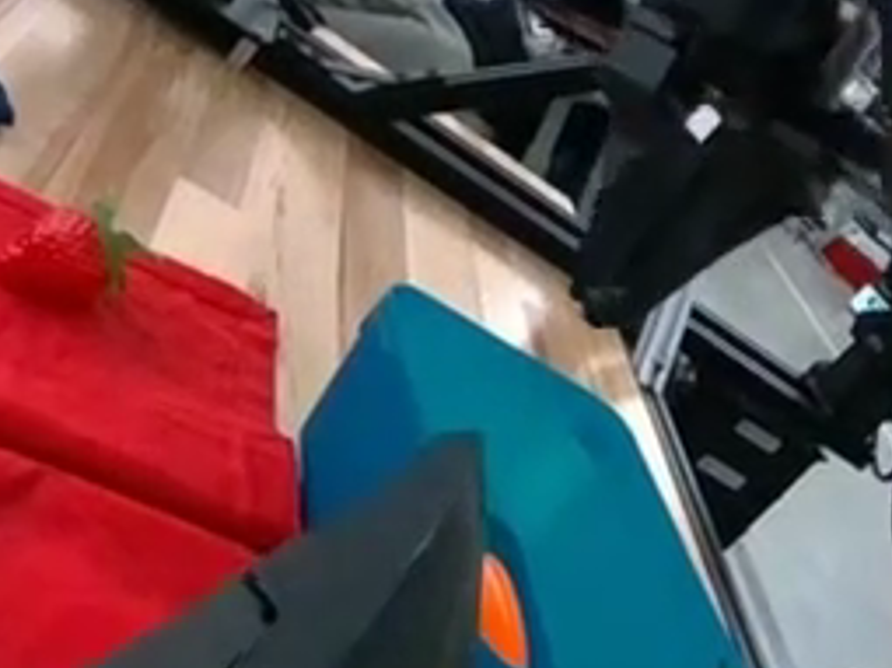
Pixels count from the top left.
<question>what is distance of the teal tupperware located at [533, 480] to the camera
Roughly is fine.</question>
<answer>about 19in</answer>
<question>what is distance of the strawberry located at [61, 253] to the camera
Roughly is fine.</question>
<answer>about 15in</answer>
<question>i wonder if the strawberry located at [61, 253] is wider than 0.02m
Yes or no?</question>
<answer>yes</answer>
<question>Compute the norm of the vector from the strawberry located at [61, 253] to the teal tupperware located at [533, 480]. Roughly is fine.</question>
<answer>about 8in</answer>
